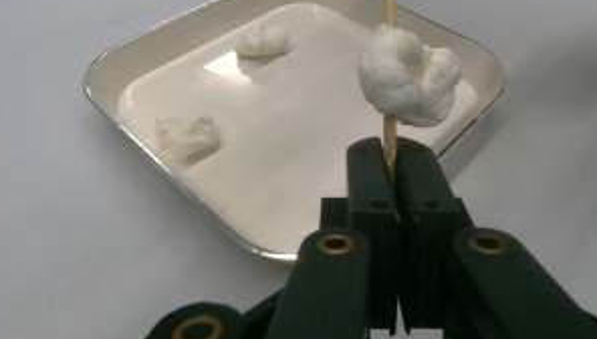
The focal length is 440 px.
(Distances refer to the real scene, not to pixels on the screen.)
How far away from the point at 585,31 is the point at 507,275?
25.4 centimetres

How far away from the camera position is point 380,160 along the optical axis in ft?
0.304

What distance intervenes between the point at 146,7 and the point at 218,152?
0.134 metres

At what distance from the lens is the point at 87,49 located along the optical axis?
242 millimetres

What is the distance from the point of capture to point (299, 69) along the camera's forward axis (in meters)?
0.223

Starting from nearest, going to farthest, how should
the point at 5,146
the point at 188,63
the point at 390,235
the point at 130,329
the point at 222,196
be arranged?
the point at 390,235, the point at 130,329, the point at 222,196, the point at 5,146, the point at 188,63

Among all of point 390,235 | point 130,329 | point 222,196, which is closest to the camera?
point 390,235

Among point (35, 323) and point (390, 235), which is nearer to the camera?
point (390, 235)

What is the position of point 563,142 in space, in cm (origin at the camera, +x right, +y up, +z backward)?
(12.1, 1.2, -18.8)

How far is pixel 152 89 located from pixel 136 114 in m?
0.017

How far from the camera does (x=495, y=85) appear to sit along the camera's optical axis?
19.4 cm

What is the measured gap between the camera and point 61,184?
18.4 centimetres

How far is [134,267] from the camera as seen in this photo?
0.159 meters

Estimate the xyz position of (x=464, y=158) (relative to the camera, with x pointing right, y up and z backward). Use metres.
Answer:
(0.073, 0.005, -0.185)

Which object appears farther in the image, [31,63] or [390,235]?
[31,63]

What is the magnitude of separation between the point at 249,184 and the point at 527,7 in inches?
8.51

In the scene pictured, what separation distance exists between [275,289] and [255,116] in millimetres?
83

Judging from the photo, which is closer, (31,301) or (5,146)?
(31,301)

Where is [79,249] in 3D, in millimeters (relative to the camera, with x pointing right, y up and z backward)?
(-77, -28, -165)

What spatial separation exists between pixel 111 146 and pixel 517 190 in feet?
0.566

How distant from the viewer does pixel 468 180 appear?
0.580 ft

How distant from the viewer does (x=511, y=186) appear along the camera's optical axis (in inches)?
6.84

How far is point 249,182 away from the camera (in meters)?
0.178
